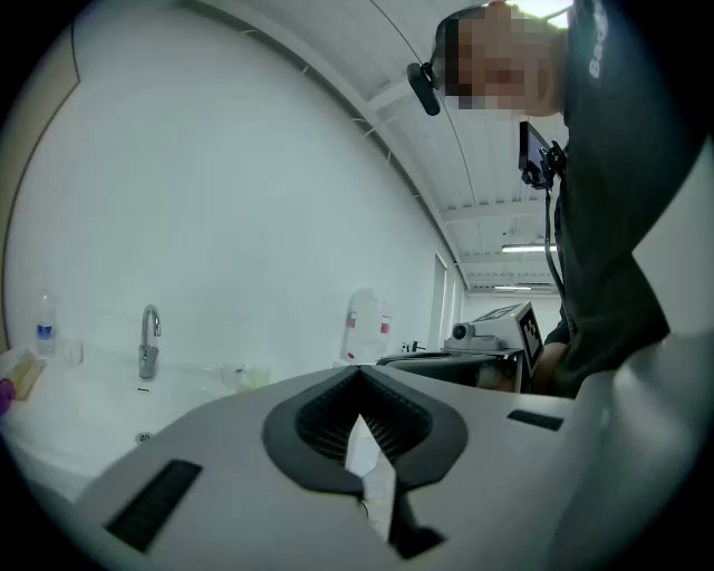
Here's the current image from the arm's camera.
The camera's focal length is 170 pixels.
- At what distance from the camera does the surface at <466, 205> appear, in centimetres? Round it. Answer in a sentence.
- Relative to the camera, the surface at <466, 205> sits at a depth of 195 centimetres.
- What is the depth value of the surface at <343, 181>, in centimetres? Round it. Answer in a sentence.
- From where the picture was taken, the surface at <343, 181> is about 101 centimetres away.
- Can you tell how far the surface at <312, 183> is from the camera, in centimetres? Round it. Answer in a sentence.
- The range from the camera to the surface at <312, 183> is 84 centimetres.
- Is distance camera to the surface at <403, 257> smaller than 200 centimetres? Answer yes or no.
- yes
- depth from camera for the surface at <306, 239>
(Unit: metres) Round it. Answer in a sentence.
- Along the camera's viewing axis, the surface at <306, 239> is 0.83 metres out.
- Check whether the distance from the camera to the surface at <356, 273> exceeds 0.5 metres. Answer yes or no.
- yes
